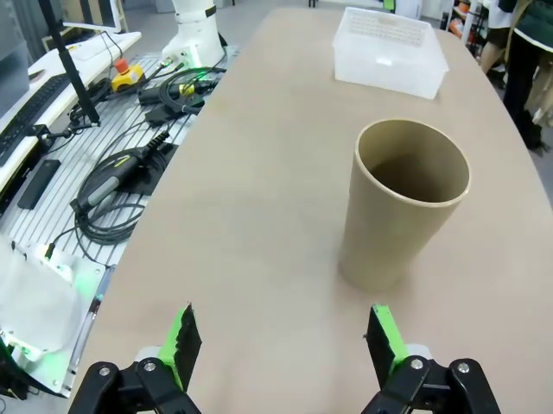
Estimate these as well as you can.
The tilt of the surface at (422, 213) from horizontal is 87 deg.
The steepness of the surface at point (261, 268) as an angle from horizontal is 0 deg.
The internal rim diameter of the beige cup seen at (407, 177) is 3.2 in.
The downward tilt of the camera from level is 53 deg.
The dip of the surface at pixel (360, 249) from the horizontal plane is 86 deg.
